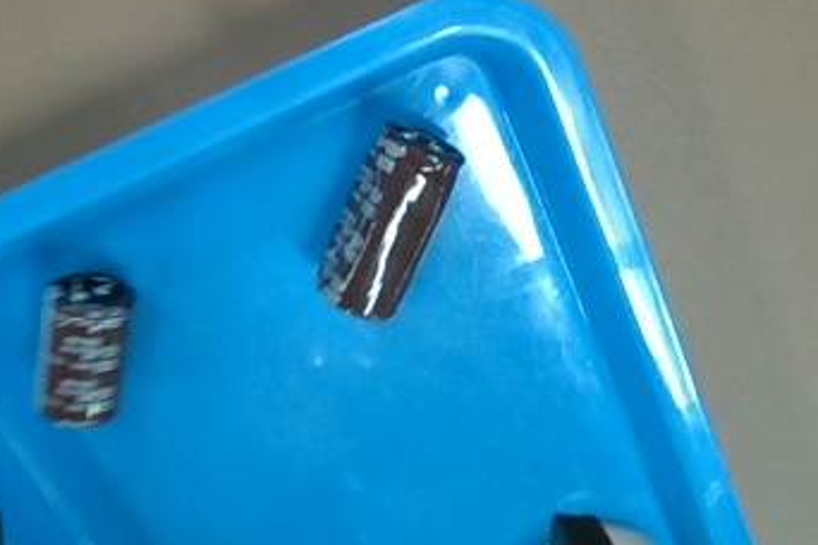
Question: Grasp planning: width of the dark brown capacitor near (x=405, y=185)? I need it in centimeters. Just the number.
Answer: 2.8

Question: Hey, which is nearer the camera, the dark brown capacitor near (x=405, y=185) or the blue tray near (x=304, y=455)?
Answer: dark brown capacitor

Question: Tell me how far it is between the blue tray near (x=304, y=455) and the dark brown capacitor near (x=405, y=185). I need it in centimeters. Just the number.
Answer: 12.6

